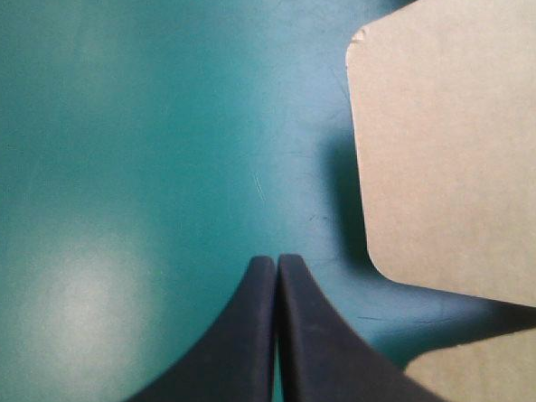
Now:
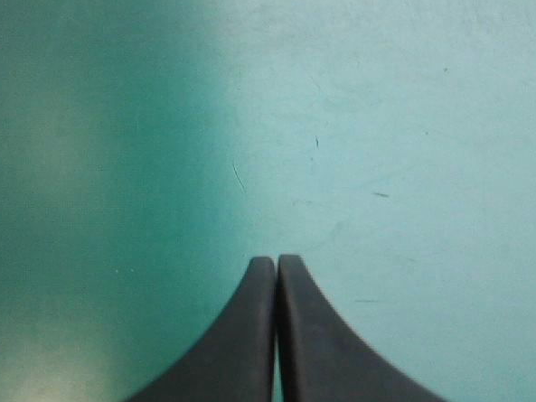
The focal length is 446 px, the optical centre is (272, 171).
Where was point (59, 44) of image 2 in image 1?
[87, 35]
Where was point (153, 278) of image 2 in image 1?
[180, 281]
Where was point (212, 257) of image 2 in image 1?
[233, 265]
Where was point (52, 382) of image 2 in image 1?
[99, 364]
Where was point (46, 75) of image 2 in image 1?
[76, 70]
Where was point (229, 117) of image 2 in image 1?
[253, 125]
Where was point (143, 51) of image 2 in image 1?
[170, 46]
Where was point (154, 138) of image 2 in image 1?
[181, 144]
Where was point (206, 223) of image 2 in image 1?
[228, 232]
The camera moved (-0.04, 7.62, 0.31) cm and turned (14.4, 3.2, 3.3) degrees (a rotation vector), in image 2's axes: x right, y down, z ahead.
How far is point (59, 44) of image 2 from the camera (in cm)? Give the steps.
In image 1: (87, 35)
Lens distortion: small
Without the rotation = (87, 35) rotated by (-14.4, -3.2, -3.3) degrees = (61, 160)
Shift in y = 160 - 44 = 116 px
Pixels from centre = 160 - 171 = -11 px
Depth = (focal length * move down - pixels from centre * move ahead) / shift = (446 * 7.62 - (-11) * 0.31) / 116 = (3398.52 - (-3.41)) / 116 = 3401.93 / 116 = 29.3 cm
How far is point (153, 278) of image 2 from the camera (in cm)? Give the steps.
In image 1: (180, 281)
Lens distortion: small
Without the rotation = (180, 281) rotated by (-14.4, -3.2, -3.3) degrees = (153, 420)
Shift in y = 420 - 278 = 142 px
Pixels from centre = 420 - 171 = 249 px
Depth = (focal length * move down - pixels from centre * move ahead) / shift = (446 * 7.62 - 249 * 0.31) / 142 = (3398.52 - 77.19) / 142 = 3321.33 / 142 = 23.4 cm
